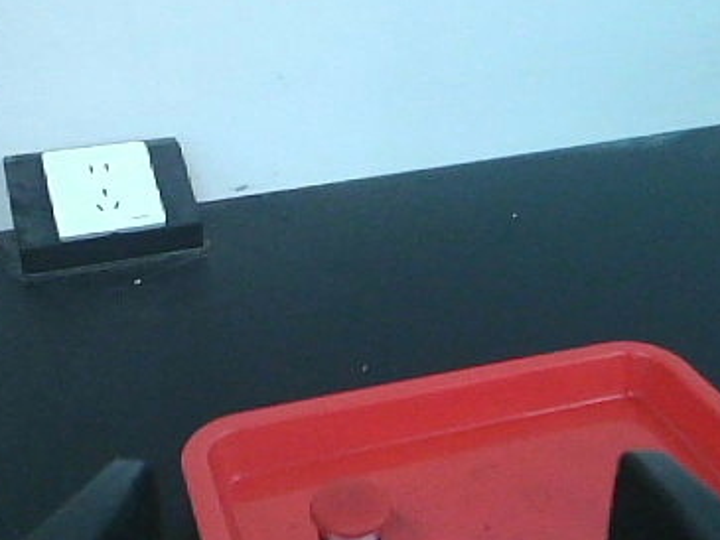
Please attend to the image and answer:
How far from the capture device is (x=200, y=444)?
56.2cm

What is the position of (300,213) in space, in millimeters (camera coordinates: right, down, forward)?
(-54, -52, 904)

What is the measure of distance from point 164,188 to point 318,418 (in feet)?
1.095

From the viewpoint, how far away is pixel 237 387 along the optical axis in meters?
0.667

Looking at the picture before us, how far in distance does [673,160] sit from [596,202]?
147 millimetres

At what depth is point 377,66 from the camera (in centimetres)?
92.4

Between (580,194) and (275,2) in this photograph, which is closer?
(275,2)

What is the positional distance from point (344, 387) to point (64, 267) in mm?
280

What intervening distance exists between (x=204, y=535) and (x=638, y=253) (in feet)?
1.622

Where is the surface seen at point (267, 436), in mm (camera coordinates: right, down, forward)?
(-55, 99, 580)

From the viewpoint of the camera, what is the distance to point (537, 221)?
2.925 feet

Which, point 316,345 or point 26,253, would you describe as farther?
point 26,253

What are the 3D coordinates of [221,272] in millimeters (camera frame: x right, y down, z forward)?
(-113, 3, 806)

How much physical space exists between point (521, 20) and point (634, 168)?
192mm

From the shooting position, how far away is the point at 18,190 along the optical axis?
0.817 meters

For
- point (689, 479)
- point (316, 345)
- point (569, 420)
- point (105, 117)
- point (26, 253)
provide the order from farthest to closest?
point (105, 117)
point (26, 253)
point (316, 345)
point (569, 420)
point (689, 479)

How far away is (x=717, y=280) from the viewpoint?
80.0cm

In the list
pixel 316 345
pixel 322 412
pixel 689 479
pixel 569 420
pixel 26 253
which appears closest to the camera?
pixel 689 479

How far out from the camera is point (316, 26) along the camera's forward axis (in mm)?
883

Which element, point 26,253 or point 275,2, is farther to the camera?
point 275,2

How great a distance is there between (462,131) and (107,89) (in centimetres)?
35.3

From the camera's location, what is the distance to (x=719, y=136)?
3.551ft

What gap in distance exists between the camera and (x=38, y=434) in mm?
624
